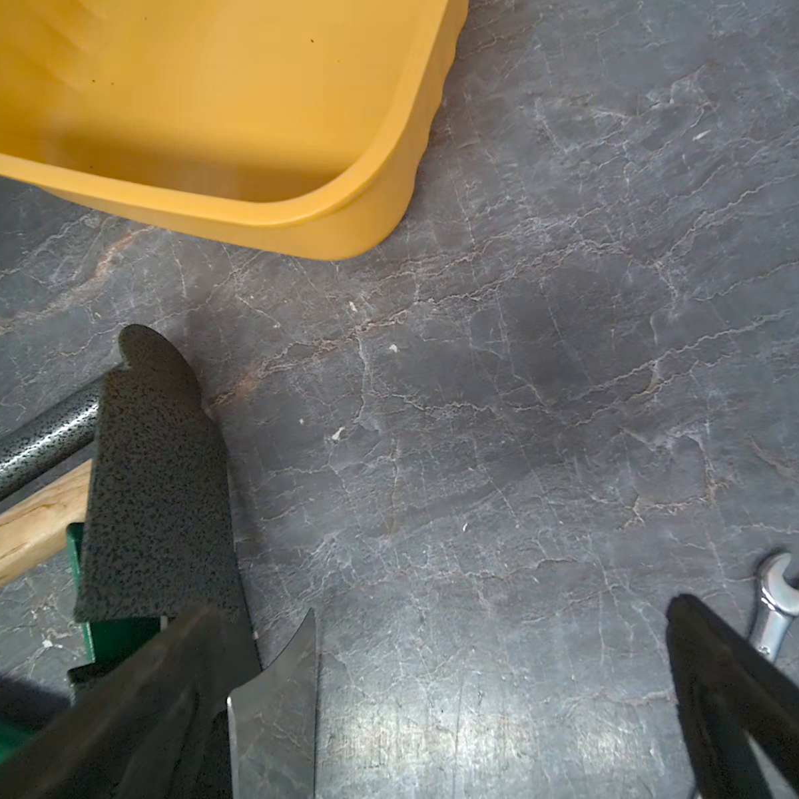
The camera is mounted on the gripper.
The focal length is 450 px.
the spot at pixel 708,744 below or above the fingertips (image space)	below
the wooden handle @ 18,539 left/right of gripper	left
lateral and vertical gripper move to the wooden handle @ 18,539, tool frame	left by 7 in; down by 2 in
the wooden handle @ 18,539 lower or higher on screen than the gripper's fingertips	higher
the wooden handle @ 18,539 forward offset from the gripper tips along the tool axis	3 in
